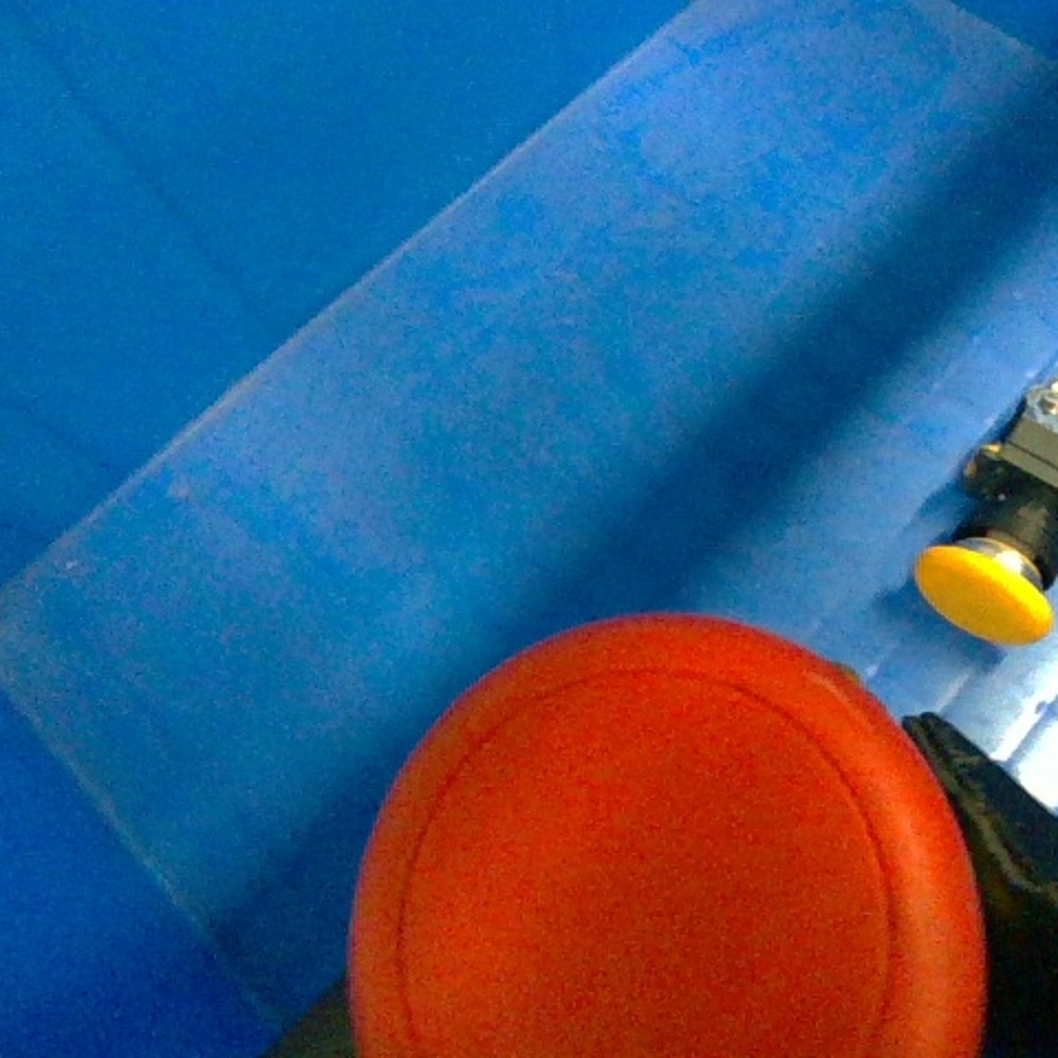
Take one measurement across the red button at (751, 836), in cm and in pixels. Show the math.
Real size ≈ 4.5 cm
Endpoints: (371, 836), (962, 836)
Size in the image = 962 - 371 = 591 px
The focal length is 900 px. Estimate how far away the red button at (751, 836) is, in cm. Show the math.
Distance from the camera = focal length * real size / size in the image = 900 * 4.5 / 591 = 6.9 cm
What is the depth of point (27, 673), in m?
0.260
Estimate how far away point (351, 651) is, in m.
0.266
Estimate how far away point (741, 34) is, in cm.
33.7
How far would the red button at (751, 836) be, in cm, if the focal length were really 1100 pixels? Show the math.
Distance from the camera = focal length * real size / size in the image = 1100 * 4.5 / 591 = 8.4 cm
